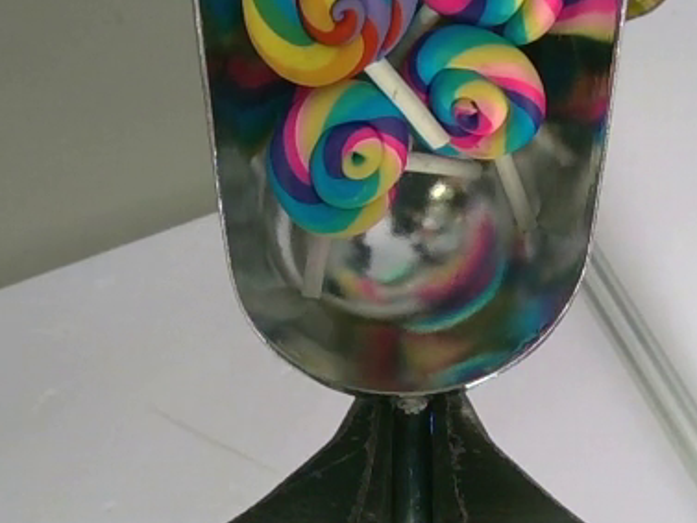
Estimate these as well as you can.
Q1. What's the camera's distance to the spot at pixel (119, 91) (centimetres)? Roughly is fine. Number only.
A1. 39

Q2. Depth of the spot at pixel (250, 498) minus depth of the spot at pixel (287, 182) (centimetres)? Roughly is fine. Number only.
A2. 44

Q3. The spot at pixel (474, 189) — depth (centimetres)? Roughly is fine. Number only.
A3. 11

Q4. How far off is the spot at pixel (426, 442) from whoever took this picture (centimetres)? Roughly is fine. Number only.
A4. 11

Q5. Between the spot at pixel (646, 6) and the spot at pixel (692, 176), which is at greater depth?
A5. spot at pixel (692, 176)

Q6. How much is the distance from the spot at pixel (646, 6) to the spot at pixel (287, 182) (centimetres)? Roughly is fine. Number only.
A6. 49

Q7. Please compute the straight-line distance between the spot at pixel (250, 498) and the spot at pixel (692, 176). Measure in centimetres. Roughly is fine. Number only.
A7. 47

